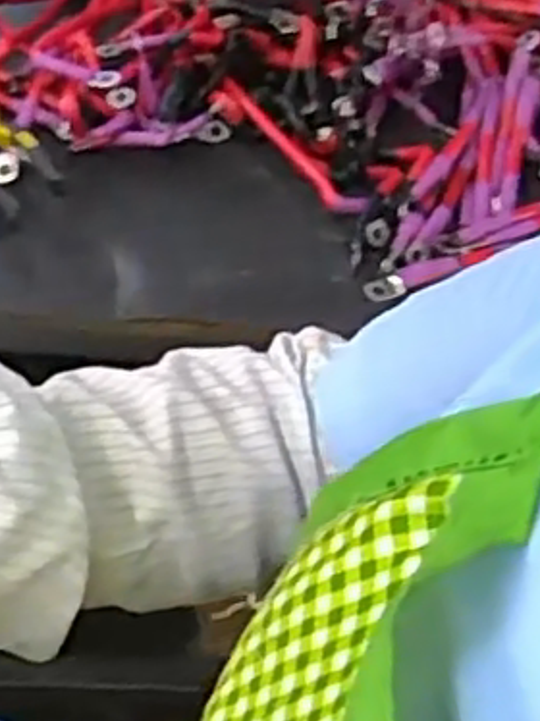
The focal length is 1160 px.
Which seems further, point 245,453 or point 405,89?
point 405,89

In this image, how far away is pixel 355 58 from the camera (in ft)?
2.635

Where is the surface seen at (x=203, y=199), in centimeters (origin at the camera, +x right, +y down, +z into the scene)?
(-4.3, -10.3, 74.5)

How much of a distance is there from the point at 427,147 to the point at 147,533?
0.455 m

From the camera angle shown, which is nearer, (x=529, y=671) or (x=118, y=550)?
(x=529, y=671)

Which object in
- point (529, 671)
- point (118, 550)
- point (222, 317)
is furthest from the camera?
point (222, 317)

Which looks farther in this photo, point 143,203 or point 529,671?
point 143,203

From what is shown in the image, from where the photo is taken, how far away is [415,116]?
0.813 m

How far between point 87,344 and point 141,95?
19.5 centimetres

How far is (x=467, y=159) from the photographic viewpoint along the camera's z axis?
0.772m

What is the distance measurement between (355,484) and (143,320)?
1.095 ft

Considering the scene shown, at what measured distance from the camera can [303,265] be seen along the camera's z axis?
27.90 inches

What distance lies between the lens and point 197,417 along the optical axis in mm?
412

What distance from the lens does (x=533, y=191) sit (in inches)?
30.33

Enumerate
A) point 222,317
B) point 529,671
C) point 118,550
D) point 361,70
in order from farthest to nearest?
point 361,70
point 222,317
point 118,550
point 529,671

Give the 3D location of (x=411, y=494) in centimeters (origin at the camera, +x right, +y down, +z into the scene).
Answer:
(3.7, 3.5, 31.3)

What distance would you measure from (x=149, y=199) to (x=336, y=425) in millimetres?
346

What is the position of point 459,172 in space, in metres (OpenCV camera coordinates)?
(0.120, -0.121, 0.766)

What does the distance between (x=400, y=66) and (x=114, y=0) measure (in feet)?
0.693

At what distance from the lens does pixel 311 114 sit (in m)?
0.784

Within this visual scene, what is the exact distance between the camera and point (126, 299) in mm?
665

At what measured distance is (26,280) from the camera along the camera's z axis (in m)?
0.667

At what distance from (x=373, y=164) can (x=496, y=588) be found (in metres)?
0.514
